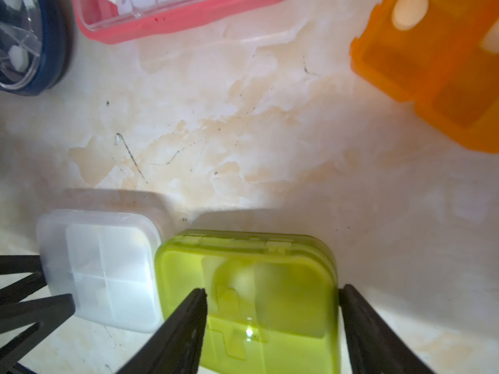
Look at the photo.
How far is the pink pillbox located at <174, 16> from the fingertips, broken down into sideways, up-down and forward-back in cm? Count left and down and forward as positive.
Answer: [4.8, -10.9, 5.9]
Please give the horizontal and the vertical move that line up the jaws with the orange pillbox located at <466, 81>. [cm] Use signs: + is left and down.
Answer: [-6.8, -8.4]
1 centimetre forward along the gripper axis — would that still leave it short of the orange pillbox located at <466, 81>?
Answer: yes
